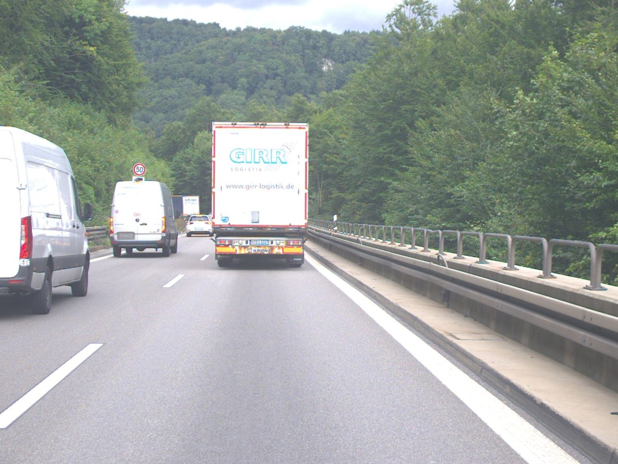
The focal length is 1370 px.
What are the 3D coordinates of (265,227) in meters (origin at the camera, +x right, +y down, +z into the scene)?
(-1.13, -0.13, 35.42)

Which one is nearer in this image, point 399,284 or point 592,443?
point 592,443

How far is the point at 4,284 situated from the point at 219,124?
18.6 meters

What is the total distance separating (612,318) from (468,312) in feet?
25.8

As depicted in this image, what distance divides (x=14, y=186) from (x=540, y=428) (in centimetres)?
928

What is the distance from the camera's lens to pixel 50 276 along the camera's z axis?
62.6 ft

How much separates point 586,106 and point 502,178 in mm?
16820

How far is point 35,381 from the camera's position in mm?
12129

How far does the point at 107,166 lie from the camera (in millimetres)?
64030

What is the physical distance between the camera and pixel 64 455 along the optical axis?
28.0ft

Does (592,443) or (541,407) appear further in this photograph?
(541,407)

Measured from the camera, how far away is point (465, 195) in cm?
5638

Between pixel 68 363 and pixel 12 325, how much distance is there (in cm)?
474

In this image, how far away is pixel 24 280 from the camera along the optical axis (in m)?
17.2

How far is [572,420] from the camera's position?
9.50 m

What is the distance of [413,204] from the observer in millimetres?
74871

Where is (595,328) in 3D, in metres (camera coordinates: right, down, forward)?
(2.34, 0.79, 11.25)

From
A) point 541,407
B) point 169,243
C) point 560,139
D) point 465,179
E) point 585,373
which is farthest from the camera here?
point 465,179

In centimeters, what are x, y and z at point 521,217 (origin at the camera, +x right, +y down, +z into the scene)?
(705, -47, 4542)

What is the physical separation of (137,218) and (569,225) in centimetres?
1559

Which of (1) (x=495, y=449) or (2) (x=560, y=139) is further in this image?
(2) (x=560, y=139)

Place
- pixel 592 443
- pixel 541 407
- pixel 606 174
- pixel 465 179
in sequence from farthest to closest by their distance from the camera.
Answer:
pixel 465 179 > pixel 606 174 > pixel 541 407 > pixel 592 443

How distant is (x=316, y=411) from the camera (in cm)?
1053
